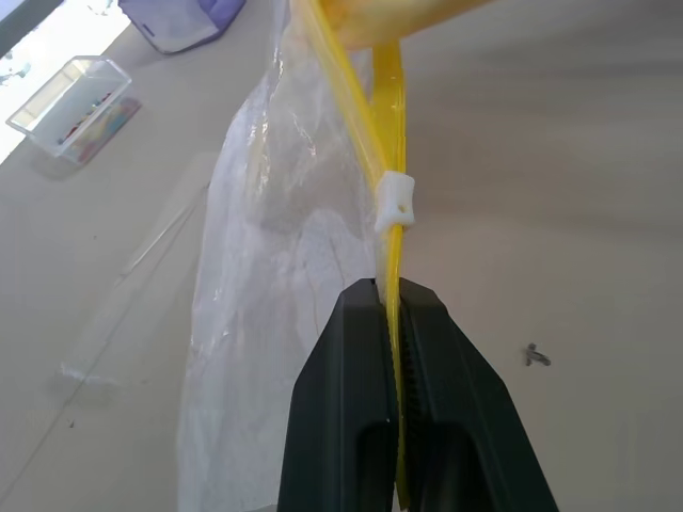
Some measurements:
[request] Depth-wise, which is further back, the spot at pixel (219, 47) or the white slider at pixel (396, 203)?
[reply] spot at pixel (219, 47)
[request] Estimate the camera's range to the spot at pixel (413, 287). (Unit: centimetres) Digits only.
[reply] 8.0
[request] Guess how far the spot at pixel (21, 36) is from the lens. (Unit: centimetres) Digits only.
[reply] 58.8
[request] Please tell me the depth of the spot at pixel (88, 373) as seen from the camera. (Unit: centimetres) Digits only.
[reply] 22.7
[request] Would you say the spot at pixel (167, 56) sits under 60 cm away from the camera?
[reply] yes
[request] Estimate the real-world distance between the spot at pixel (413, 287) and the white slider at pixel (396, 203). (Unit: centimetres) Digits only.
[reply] 1.6
